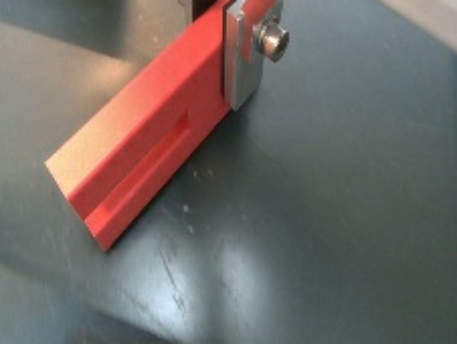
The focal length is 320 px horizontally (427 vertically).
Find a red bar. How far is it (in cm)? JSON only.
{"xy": [110, 170], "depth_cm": 11.8}
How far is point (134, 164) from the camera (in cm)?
12.8
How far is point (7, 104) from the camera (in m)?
0.160
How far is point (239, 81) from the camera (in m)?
0.147
